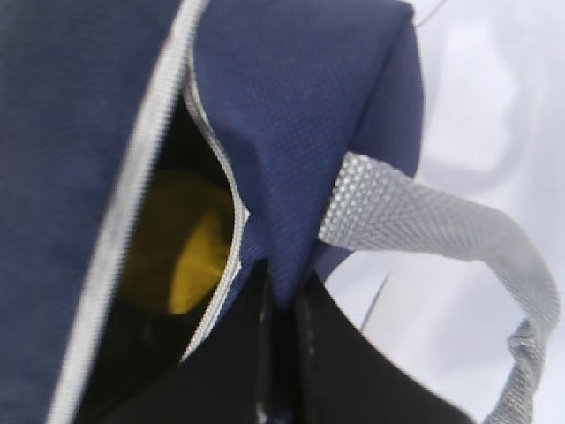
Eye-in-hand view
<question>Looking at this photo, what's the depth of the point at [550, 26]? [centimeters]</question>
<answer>29.7</answer>
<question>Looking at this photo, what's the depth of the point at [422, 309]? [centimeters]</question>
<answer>30.6</answer>
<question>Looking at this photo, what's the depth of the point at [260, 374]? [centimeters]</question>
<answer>6.8</answer>
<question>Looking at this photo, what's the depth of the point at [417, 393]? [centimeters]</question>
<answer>6.3</answer>
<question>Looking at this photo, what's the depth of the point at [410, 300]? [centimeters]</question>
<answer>30.8</answer>
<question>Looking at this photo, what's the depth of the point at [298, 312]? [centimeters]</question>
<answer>8.9</answer>
